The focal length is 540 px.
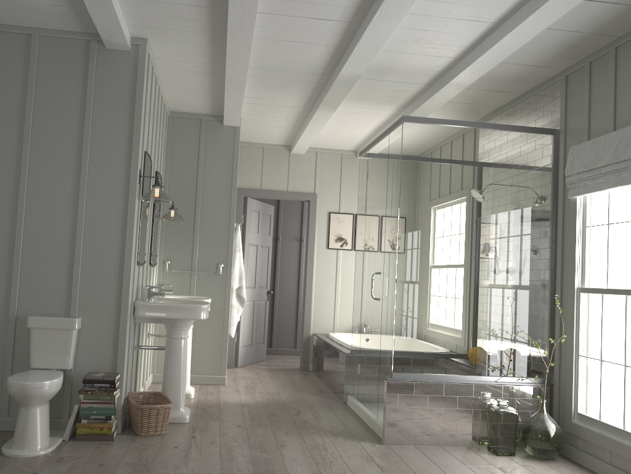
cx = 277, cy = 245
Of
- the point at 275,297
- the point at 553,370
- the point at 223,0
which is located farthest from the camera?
the point at 275,297

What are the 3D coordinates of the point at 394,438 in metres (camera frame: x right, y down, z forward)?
(0.82, 1.35, 3.82)

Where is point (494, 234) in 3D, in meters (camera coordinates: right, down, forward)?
(1.61, -0.08, 4.03)

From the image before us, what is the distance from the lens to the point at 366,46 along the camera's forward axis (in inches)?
142

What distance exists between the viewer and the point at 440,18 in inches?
133

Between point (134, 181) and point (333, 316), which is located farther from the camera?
point (333, 316)

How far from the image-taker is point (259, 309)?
716cm

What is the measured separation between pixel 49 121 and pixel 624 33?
3825 millimetres

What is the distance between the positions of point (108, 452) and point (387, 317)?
2.13 meters

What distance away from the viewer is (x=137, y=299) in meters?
4.20

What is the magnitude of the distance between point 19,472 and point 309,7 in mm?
3143

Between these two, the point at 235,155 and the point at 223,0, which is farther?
the point at 235,155

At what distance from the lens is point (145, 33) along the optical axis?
12.5 ft

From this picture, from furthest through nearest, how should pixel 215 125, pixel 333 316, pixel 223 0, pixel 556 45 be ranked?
1. pixel 333 316
2. pixel 215 125
3. pixel 556 45
4. pixel 223 0

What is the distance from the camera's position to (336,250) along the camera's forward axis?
6826mm

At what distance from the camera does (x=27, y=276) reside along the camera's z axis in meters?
3.74

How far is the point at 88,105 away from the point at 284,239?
15.0 feet

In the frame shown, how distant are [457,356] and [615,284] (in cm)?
112

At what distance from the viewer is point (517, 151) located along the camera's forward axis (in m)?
4.08

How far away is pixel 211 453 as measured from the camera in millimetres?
3446

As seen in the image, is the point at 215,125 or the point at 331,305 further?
the point at 331,305

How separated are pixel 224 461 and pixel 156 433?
0.68m

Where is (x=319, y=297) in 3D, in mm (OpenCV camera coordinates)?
(523, 649, 6773)
